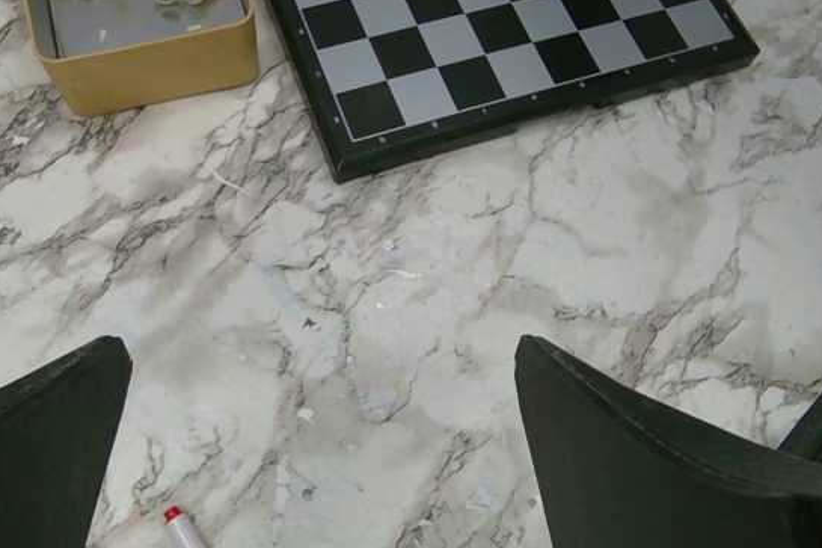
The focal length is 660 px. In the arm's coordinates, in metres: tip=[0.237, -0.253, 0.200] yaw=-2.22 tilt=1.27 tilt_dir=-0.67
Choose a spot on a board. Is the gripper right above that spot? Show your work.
Board: at (480, 14)
Spot straight below the gripper: (310, 453)
Offset right in the picture ≈ 0.099 m
Offset up in the picture ≈ 0.256 m
Picture right, in the arm's axes = (cos(yaw), sin(yaw)) = (cos(-2.22), sin(-2.22)) = (-0.605, -0.797)
Picture up, in the arm's axes = (-sin(yaw), cos(yaw)) = (0.797, -0.605)
Move = offset right × picture right + offset up × picture up = 0.099 × (-0.605, -0.797) + 0.256 × (0.797, -0.605) = (0.144, -0.234) m
Target = tip + move = (0.237, -0.253) + (0.144, -0.234) = (0.381, -0.487) m
Distance to move = √(0.144² + (-0.234)²) = 0.275 m
Lined up (within 0.02 m)? 0.275 ≥ 0.02, so no
